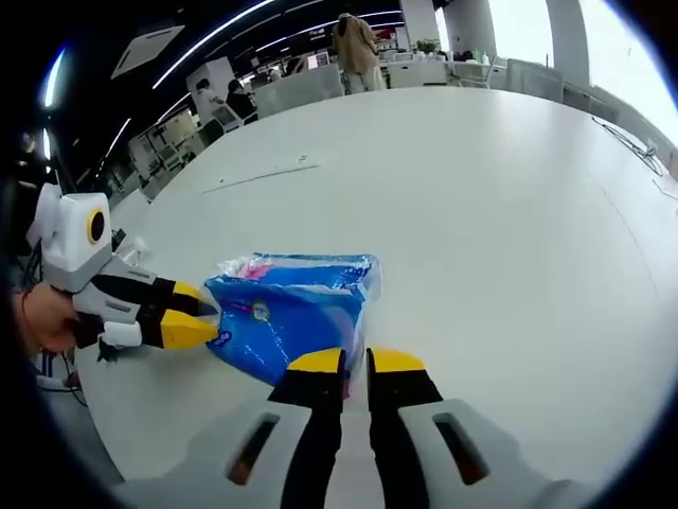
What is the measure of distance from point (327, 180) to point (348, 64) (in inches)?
94.54

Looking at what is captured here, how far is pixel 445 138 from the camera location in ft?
0.998

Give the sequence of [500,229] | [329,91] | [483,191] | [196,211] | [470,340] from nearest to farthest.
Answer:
[470,340], [500,229], [483,191], [196,211], [329,91]

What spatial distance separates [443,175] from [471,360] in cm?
20.2

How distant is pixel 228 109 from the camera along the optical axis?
2.097 meters

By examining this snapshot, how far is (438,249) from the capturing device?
0.173 meters

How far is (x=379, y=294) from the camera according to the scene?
0.523ft

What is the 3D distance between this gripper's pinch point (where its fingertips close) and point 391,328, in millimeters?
21

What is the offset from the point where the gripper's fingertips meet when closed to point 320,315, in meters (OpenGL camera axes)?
(-0.030, 0.014, -0.005)

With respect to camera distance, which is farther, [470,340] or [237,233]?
[237,233]

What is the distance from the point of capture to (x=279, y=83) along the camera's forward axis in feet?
2.703

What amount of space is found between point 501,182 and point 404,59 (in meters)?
4.099

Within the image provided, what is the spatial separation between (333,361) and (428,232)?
0.455 ft

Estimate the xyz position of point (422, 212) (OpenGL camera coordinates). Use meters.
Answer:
(0.069, 0.034, -0.205)

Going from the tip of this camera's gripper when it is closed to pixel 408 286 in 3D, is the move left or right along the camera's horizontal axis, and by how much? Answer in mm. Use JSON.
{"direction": "right", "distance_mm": 31}

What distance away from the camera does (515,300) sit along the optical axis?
12.5 cm

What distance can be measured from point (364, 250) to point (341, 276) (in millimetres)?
45

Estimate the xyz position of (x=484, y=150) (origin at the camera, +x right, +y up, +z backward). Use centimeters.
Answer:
(19.6, 14.3, -26.2)

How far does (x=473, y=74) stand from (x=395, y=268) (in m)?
3.504

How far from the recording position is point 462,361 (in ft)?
0.370

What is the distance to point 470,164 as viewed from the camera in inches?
9.52

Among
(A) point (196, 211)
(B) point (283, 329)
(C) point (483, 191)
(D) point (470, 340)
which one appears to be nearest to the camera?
(D) point (470, 340)

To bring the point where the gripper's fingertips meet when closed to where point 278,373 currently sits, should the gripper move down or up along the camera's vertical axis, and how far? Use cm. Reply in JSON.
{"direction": "down", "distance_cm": 2.5}

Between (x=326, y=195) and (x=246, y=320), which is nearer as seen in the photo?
(x=246, y=320)

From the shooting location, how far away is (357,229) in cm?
21.0

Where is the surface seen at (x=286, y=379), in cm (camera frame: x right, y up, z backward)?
(-2.5, -5.2, -7.5)

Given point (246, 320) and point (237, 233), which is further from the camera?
point (237, 233)
